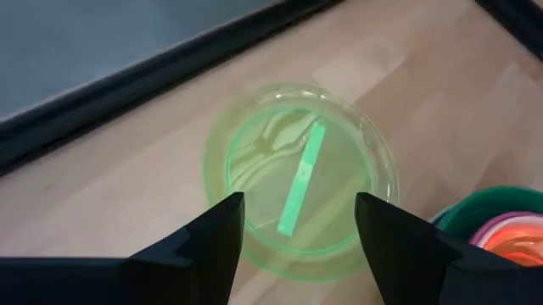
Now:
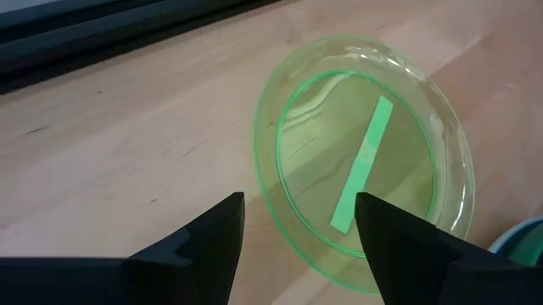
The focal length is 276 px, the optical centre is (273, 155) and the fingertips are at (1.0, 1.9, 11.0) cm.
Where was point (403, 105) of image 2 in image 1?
[335, 128]
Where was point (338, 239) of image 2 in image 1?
[286, 241]
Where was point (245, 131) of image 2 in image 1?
[199, 169]
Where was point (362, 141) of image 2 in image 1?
[299, 162]
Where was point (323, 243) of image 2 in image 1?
[271, 247]
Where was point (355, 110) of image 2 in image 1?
[293, 138]
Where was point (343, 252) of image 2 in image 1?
[291, 252]
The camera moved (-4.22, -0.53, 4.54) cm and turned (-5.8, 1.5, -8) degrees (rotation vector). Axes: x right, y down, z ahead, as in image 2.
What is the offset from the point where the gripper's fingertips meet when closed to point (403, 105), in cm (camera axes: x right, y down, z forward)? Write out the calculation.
In image 1: (335, 128)
Lens distortion: small
Corrected for the turn = (335, 128) rotated by (5.8, -1.5, 8) degrees = (333, 108)
Parallax in x = 333 - 403 = -70 px
Pixels from centre = 333 - 273 = 60 px
Depth = (focal length · move right - pixels from centre · move ahead) / parallax = (276 · (-4.22) - 60 · 4.54) / (-70) = (-1164.72 - 272.4) / (-70) = -1437.12 / (-70) = 20.5 cm
Right of the camera = (x - centre x) · depth / focal length = (403 - 273) · 20.5 / 276 = 9.7 cm
Down from the camera = (y - centre y) · depth / focal length = (105 - 155) · 20.5 / 276 = -3.7 cm
From the fingertips = (right, down, depth) - fingertips = (9.7, -3.7, 20.5) - (1.0, 1.9, 11.0) = (8.7, -5.6, 9.5) cm
Between the fingers? no
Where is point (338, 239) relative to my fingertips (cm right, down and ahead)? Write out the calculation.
In image 1: (286, 241)
Lens distortion: small
Corrected for the turn = (286, 241) rotated by (5.8, -1.5, 8) degrees = (269, 212)
Parallax in x = 269 - 338 = -69 px
Pixels from centre = 269 - 273 = -4 px
Depth = (focal length · move right - pixels from centre · move ahead) / parallax = (276 · (-4.22) - (-4) · 4.54) / (-69) = (-1164.72 - (-18.16)) / (-69) = -1146.56 / (-69) = 16.6 cm
Right of the camera = (x - centre x) · depth / focal length = (338 - 273) · 16.6 / 276 = 3.9 cm
Down from the camera = (y - centre y) · depth / focal length = (239 - 155) · 16.6 / 276 = 5.1 cm
From the fingertips = (right, down, depth) - fingertips = (3.9, 5.1, 16.6) - (1.0, 1.9, 11.0) = (2.9, 3.2, 5.6) cm
Between the fingers? no
